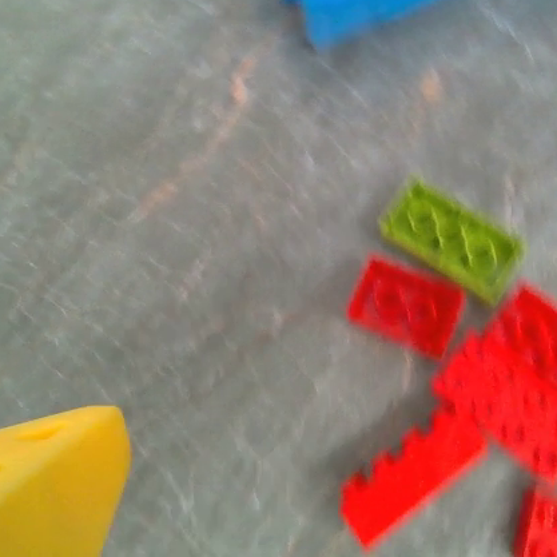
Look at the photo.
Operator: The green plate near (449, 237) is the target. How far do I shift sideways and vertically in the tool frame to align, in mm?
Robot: right 43, then down 39
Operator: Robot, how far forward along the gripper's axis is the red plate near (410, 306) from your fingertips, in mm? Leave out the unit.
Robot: 136
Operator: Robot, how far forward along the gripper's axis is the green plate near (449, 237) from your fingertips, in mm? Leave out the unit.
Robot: 161
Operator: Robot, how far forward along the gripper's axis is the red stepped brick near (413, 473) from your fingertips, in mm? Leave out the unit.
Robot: 79
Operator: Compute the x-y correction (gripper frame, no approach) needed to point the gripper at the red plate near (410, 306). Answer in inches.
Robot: right 0.9, then down 2.5
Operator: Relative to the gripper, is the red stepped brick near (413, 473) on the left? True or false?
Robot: false
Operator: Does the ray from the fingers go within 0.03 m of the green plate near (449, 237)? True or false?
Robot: false
